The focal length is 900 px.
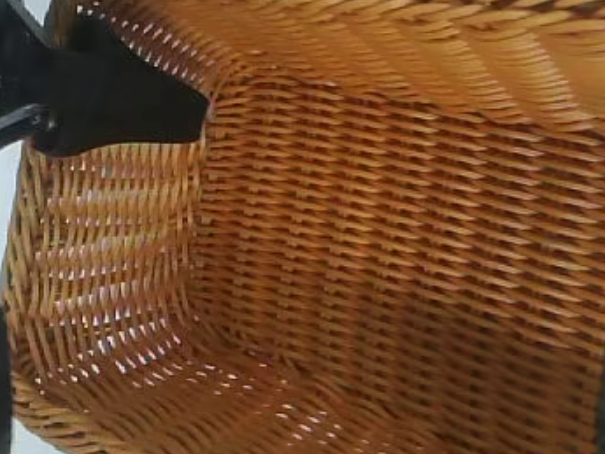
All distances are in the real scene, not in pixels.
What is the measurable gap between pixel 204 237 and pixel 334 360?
83mm

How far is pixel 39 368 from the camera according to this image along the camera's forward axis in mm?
352

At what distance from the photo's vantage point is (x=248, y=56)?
14.71 inches

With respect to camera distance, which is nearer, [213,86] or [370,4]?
[370,4]

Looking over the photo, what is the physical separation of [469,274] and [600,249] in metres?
0.049

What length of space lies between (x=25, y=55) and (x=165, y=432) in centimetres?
14.4

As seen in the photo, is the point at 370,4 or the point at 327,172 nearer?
the point at 370,4

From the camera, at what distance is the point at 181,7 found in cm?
32.9

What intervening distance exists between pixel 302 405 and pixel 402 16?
0.167 metres

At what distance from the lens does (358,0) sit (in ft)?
0.865

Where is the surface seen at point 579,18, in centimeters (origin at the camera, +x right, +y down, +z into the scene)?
(7.3, -5.5, 23.3)

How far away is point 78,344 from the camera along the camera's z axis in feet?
1.204

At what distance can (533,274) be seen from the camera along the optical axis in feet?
1.051

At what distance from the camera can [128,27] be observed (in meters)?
0.350

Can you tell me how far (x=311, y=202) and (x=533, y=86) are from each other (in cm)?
11.7

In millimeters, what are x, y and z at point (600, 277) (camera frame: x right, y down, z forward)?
(101, 17, 308)

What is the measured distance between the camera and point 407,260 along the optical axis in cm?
34.8

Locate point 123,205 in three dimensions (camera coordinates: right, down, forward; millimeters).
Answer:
(-74, -9, 376)

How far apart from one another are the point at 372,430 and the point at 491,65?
14.7 centimetres

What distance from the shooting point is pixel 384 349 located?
13.88 inches
